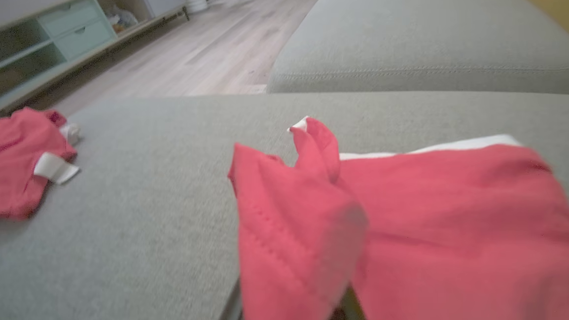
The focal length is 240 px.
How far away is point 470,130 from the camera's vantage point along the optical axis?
204 millimetres

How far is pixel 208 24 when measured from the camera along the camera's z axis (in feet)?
7.71

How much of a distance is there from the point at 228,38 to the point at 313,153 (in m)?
2.03

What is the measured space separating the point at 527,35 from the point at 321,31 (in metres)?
0.35

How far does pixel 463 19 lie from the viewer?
43.0 cm

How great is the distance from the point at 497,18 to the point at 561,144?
14.91 inches

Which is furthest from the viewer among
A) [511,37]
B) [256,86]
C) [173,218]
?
[256,86]

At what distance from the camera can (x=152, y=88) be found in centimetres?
146.0

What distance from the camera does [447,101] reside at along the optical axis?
0.25 meters

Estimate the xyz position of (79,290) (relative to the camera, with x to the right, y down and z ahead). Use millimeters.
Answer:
(-145, 91, 164)

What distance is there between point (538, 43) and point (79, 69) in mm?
2833

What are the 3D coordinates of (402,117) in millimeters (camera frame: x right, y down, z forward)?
(115, -41, 237)

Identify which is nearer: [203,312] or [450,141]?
[203,312]

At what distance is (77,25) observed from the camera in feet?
5.54

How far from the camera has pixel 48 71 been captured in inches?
62.65

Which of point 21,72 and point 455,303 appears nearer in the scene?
point 455,303

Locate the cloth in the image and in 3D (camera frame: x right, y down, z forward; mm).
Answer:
(419, 224), at (64, 30, 111)

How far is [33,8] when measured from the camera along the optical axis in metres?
1.70
